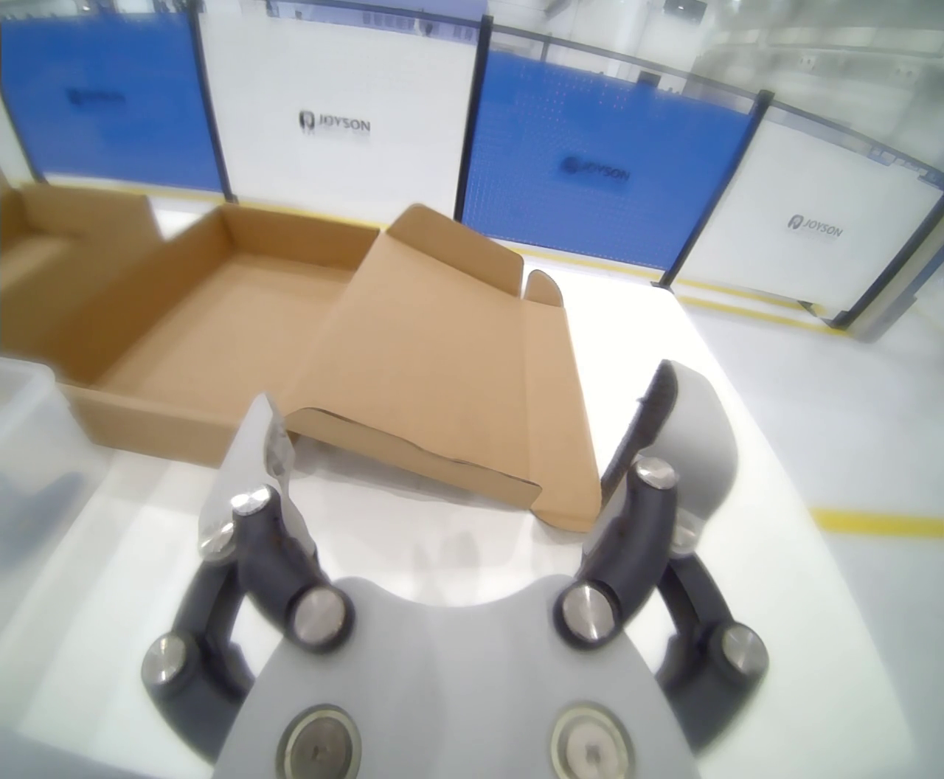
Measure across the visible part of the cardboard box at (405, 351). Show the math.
Real size ≈ 48.4 cm
Endpoints: (94, 296), (578, 382)
Size in the image = √((578 - 94)² + (382 - 296)²) = 492 px
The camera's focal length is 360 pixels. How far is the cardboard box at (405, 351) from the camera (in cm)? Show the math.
Distance from the camera = focal length × real size / size in the image = 360 × 48.4 / 492 = 35.4 cm
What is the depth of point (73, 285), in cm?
36.4
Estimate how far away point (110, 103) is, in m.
1.852
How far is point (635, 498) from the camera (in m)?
0.076
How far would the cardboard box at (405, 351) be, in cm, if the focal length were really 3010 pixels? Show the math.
Distance from the camera = focal length × real size / size in the image = 3010 × 48.4 / 492 = 296.1 cm
